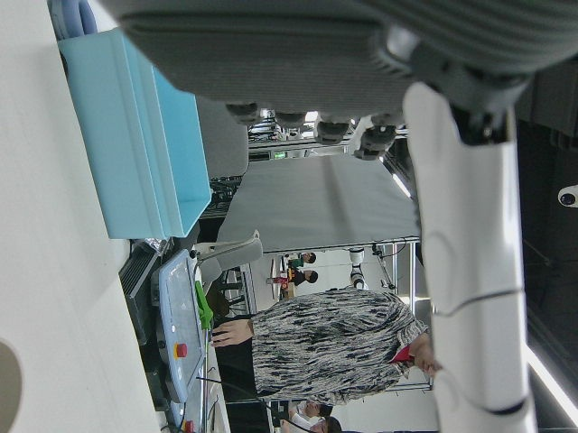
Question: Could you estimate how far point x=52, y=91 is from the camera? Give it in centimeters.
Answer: 54.8

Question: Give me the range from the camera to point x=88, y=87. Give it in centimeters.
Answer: 59.5

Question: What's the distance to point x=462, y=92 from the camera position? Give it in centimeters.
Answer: 9.6

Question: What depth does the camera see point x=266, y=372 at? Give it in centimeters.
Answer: 163.3

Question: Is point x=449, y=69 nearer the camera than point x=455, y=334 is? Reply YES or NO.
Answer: YES

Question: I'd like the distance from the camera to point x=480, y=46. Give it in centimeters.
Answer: 7.7

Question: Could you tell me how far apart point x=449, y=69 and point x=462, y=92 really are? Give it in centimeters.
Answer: 0.8

